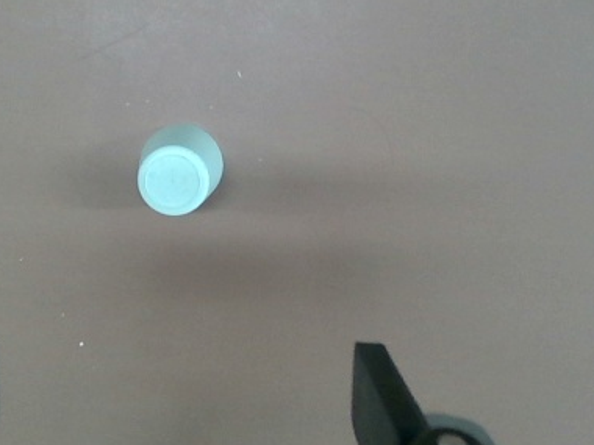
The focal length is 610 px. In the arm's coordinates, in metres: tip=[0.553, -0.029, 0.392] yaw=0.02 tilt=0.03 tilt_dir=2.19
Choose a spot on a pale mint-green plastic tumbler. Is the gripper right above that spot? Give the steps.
Pale mint-green plastic tumbler: pixel (178, 172)
Where the gripper would land: (212, 173)
Error right in the picture ≈ -0.025 m
Error up in the picture ≈ 0.003 m
Picture right, in the arm's axes = (cos(yaw), sin(yaw)) = (cos(0.02), sin(0.02)) = (1.000, 0.020)
Picture up, in the arm's axes = (-sin(yaw), cos(yaw)) = (-0.020, 1.000)
Move = error right × picture right + error up × picture up = -0.025 × (1.000, 0.020) + 0.003 × (-0.020, 1.000) = (-0.025, 0.003) m
Goal = tip + move = (0.553, -0.029) + (-0.025, 0.003) = (0.528, -0.026) m
Distance to move = √((-0.025)² + 0.003²) = 0.025 m
Lined up (within 0.02 m)? 0.025 ≥ 0.02, so no
